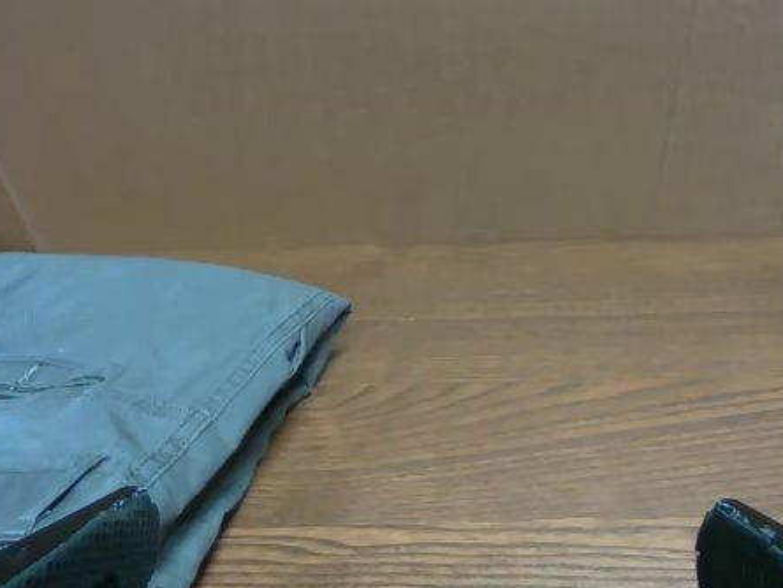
The arm's lateral step to align the jaws with the grey cloth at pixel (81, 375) is 19.2 centimetres to the left.
Projected onto the approach axis, the distance from the fingertips to the grey cloth comes to 19.3 centimetres.
